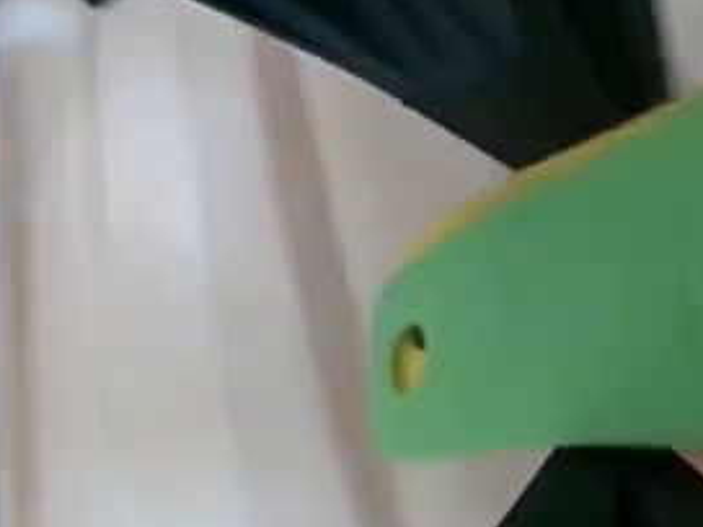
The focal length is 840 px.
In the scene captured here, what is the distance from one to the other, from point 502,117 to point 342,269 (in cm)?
9.1

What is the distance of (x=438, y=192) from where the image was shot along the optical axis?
19.6cm

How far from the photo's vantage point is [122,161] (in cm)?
28.1

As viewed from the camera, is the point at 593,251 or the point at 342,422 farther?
the point at 342,422

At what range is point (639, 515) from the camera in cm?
7.4

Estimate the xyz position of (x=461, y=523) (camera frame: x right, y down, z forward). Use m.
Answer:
(0.022, 0.053, 0.166)

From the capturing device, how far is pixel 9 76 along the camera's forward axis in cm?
34.6

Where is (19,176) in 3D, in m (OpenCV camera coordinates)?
(-0.111, -0.029, 0.319)

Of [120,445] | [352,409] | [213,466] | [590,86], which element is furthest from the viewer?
[120,445]

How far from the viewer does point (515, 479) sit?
0.161m

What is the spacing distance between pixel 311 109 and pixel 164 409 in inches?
3.50

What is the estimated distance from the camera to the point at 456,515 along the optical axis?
0.550ft

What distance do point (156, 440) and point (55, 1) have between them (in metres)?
0.185

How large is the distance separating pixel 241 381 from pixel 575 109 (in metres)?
0.127

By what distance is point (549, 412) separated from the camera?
0.097 m

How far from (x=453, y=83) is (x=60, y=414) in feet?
0.610

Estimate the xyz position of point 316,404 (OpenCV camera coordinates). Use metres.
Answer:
(-0.007, 0.033, 0.201)

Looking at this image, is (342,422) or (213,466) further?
(213,466)

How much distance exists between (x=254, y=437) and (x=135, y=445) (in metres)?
0.045

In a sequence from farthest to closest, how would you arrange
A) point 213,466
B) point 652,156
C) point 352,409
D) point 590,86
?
point 213,466
point 352,409
point 590,86
point 652,156

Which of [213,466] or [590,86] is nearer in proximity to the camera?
[590,86]

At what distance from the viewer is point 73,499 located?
24.9 centimetres

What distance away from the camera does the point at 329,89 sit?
23.0 centimetres
